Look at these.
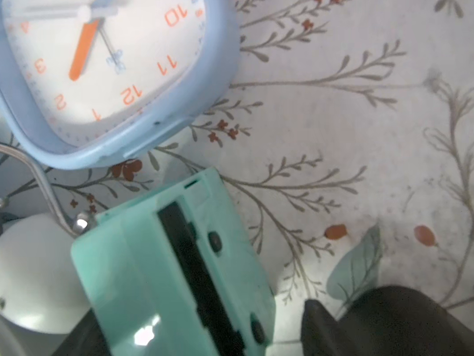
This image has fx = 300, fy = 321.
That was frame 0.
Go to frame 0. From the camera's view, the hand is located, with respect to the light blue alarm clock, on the right.
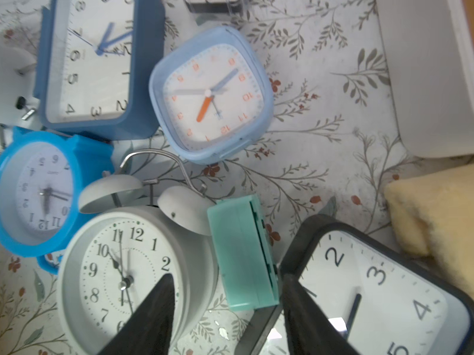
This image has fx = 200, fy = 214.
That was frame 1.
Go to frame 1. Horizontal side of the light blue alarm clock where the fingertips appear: right
